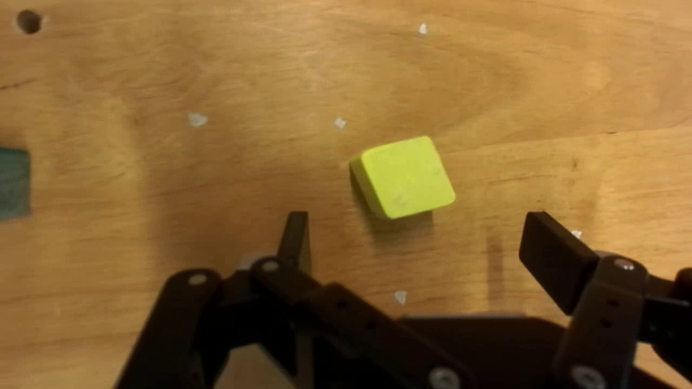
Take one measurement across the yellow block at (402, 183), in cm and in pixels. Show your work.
Physical size ≈ 3.6 cm
Edge pixels: (390, 143), (413, 215)
Size in the image = √((413 - 390)² + (215 - 143)²) = 76 px
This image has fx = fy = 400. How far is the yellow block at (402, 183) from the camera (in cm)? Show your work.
Distance = focal length · physical size / size in the image = 400 · 3.6 / 76 = 18.9 cm
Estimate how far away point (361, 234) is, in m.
0.21
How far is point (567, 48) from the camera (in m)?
0.23
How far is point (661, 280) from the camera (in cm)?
11.9
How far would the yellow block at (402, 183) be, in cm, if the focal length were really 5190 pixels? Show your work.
Distance = focal length · physical size / size in the image = 5190 · 3.6 / 76 = 245.8 cm
